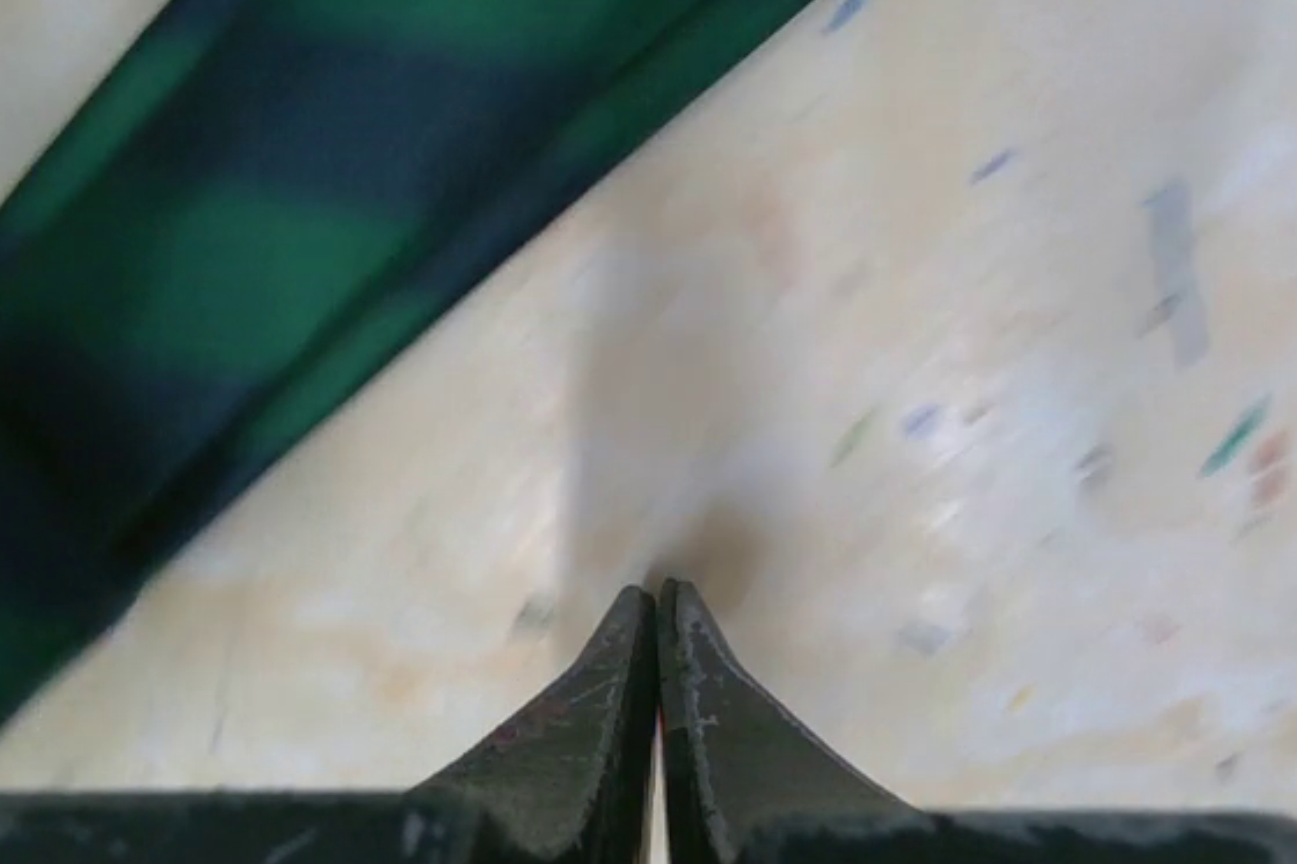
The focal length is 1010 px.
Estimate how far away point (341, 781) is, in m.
0.163
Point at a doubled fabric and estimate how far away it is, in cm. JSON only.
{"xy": [408, 63], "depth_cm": 12.2}
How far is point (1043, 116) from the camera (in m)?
0.129
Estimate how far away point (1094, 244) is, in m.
0.134
